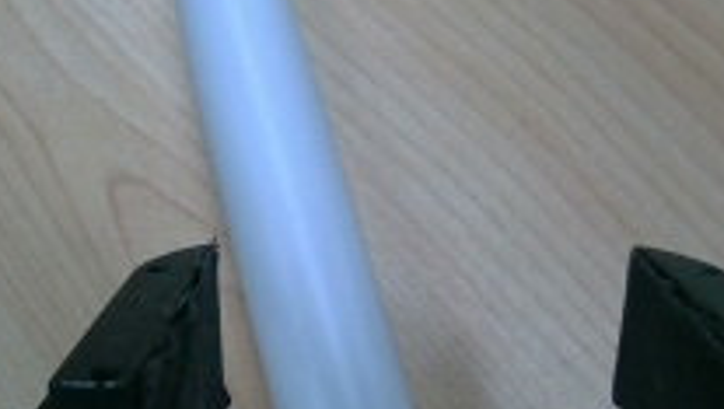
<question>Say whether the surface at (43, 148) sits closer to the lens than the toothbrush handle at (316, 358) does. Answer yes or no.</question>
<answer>no</answer>
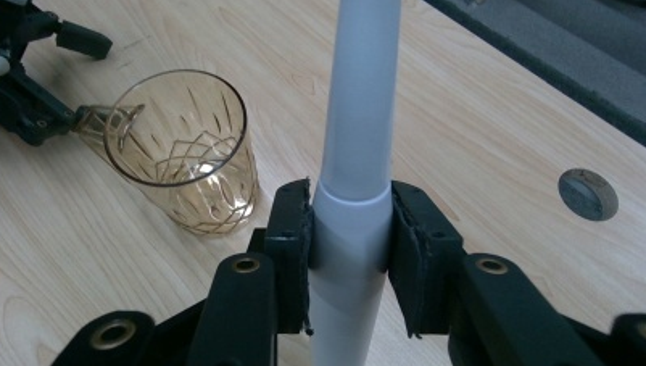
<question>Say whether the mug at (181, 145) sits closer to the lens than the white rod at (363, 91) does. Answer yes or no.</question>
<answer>no</answer>
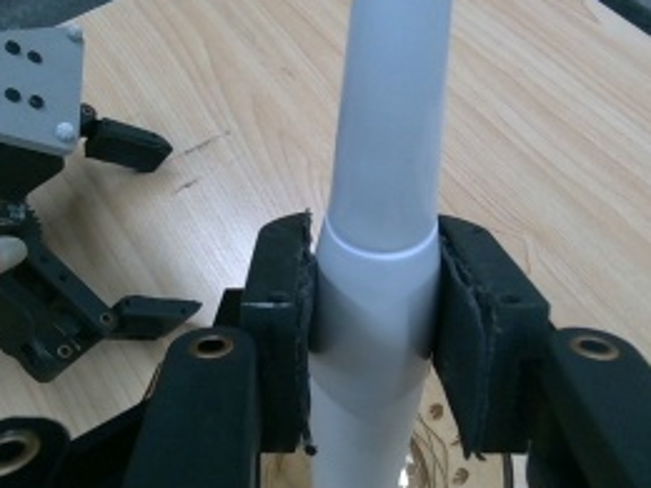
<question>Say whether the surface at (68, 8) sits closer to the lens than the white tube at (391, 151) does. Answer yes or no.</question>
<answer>no</answer>
